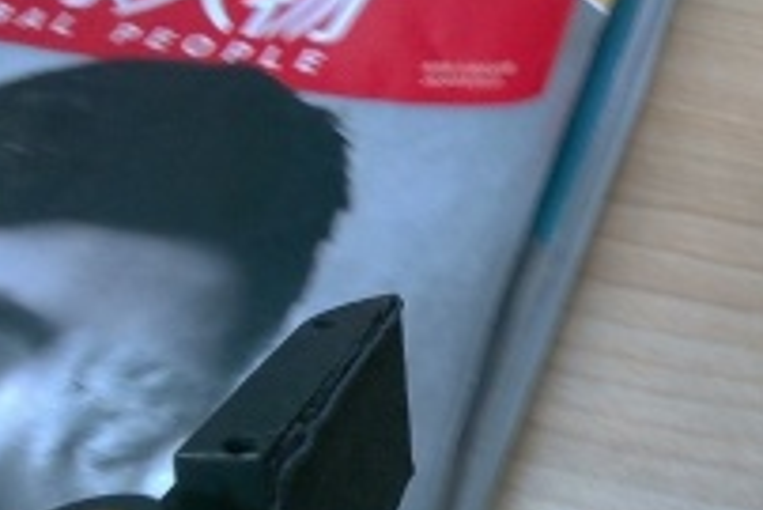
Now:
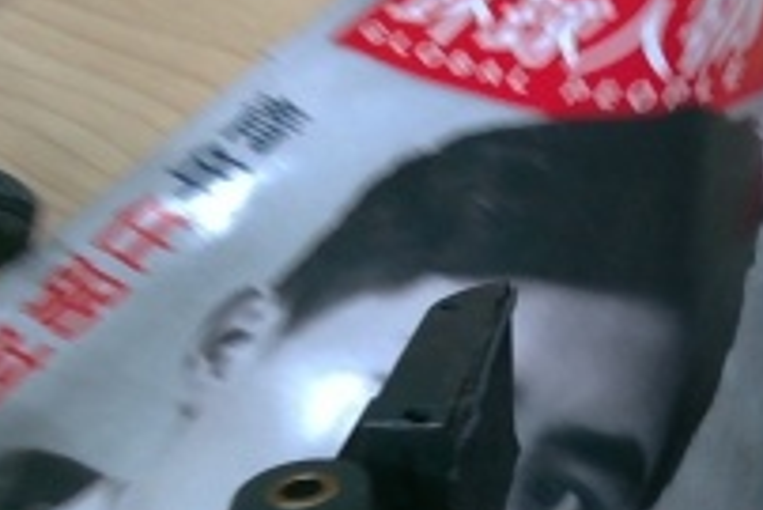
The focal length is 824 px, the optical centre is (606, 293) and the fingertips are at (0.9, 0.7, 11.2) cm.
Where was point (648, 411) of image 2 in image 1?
[200, 351]
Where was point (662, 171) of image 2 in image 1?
[223, 122]
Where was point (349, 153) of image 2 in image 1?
out of view
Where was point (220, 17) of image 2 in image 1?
out of view
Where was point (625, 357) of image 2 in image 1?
[173, 294]
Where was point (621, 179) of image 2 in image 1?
[177, 125]
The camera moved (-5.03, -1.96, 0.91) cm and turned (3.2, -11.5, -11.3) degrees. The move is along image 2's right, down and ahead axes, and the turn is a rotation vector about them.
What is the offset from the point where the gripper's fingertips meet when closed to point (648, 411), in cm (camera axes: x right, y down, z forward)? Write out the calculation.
In image 1: (200, 351)
Lens distortion: small
Corrected for the turn = (200, 351) rotated by (-3.2, 11.5, 11.3) degrees = (380, 332)
Parallax in x = 380 − 648 = -268 px
Pixels from centre = 380 − 606 = -226 px
Depth = (focal length × move right − pixels from centre × move ahead) ÷ parallax = (824 × (-5.03) − (-226) × 0.91) ÷ (-268) = (-4144.72 − (-205.66)) ÷ (-268) = -3939.06 ÷ (-268) = 14.7 cm
Right of the camera = (x − centre x) × depth ÷ focal length = (648 − 606) × 14.7 ÷ 824 = 0.7 cm
Down from the camera = (y − centre y) × depth ÷ focal length = (411 − 293) × 14.7 ÷ 824 = 2.1 cm
Offset = (right, down, depth) − fingertips = (0.7, 2.1, 14.7) − (0.9, 0.7, 11.2) = (-0.2, 1.4, 3.5) cm
Between the fingers? no
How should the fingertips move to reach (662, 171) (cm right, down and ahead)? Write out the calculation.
In image 1: (223, 122)
Lens distortion: small
Corrected for the turn = (223, 122) rotated by (-3.2, 11.5, 11.3) degrees = (444, 128)
Parallax in x = 444 − 662 = -218 px
Pixels from centre = 444 − 606 = -162 px
Depth = (focal length × move right − pixels from centre × move ahead) ÷ parallax = (824 × (-5.03) − (-162) × 0.91) ÷ (-218) = (-4144.72 − (-147.42)) ÷ (-218) = -3997.3 ÷ (-218) = 18.3 cm
Right of the camera = (x − centre x) × depth ÷ focal length = (662 − 606) × 18.3 ÷ 824 = 1.2 cm
Down from the camera = (y − centre y) × depth ÷ focal length = (171 − 293) × 18.3 ÷ 824 = -2.7 cm
Offset = (right, down, depth) − fingertips = (1.2, -2.7, 18.3) − (0.9, 0.7, 11.2) = (0.3, -3.4, 7.1) cm
Between the fingers? no
